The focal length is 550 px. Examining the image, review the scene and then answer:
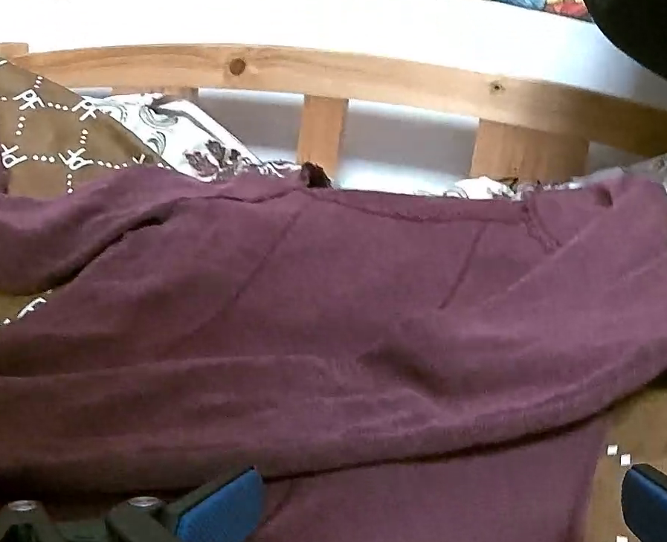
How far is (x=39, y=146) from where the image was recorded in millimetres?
494

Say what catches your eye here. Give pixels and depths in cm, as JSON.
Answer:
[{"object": "wooden bed rail", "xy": [363, 68], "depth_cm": 56.1}]

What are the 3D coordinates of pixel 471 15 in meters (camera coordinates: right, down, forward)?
(0.143, -0.296, 0.575)

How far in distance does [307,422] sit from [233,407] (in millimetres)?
38

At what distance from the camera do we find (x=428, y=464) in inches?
8.14

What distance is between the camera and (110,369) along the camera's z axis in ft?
0.877

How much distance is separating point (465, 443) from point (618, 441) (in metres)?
0.071

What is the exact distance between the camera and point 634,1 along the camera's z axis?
0.294 m

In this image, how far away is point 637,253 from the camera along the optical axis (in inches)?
10.91

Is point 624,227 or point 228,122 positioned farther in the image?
point 228,122

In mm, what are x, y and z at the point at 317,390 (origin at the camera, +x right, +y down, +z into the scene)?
(-9, 58, 269)

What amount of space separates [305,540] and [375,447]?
0.161ft

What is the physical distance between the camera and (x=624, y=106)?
50.0 cm

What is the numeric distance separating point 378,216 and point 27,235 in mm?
269

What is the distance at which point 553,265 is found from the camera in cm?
30.0

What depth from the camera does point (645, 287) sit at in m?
0.252

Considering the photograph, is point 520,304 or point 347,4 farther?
point 347,4

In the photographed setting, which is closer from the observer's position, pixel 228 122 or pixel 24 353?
pixel 24 353
